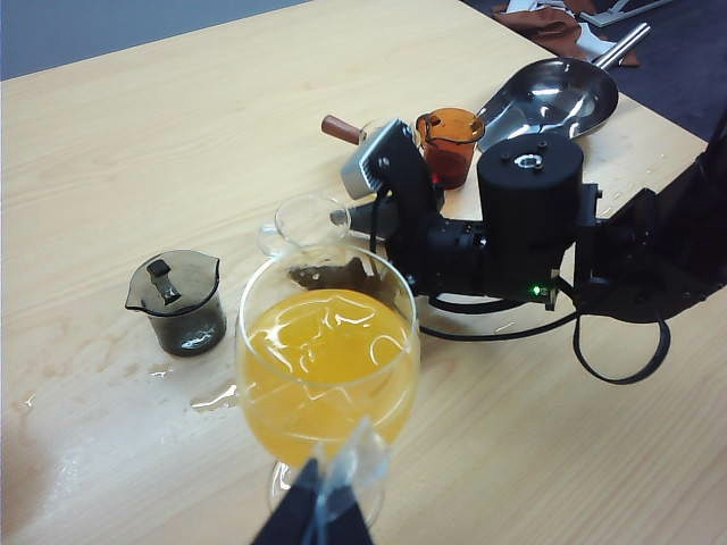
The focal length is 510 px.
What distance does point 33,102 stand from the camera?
1.880 feet

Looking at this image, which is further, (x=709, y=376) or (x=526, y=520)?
(x=709, y=376)

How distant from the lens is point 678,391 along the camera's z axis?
0.40 m

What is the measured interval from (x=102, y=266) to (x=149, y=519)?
0.22 m

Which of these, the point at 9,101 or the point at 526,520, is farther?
the point at 9,101

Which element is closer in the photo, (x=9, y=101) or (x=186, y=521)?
(x=186, y=521)

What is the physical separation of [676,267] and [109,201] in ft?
1.53

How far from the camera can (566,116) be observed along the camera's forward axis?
1.971ft

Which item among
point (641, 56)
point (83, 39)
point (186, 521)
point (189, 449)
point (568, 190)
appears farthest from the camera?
point (641, 56)

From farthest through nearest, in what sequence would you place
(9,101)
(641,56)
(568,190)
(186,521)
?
(641,56) > (9,101) > (186,521) > (568,190)

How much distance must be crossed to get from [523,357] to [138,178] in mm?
398

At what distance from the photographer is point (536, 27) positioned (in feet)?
7.36

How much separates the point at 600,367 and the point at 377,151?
24.7 centimetres

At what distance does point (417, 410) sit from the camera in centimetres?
37.6

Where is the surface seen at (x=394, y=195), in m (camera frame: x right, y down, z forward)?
(0.015, -0.053, 0.349)

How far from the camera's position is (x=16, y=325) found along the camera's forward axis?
15.62 inches

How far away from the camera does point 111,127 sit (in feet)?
1.82

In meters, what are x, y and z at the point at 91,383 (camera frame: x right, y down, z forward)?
(-0.202, 0.078, 0.371)

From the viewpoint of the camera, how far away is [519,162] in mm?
300

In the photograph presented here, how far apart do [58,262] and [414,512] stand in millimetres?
350

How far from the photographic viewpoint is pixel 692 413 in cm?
39.0

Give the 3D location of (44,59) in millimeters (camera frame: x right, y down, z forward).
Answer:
(-388, -254, 610)

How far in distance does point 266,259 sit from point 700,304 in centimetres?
38.6
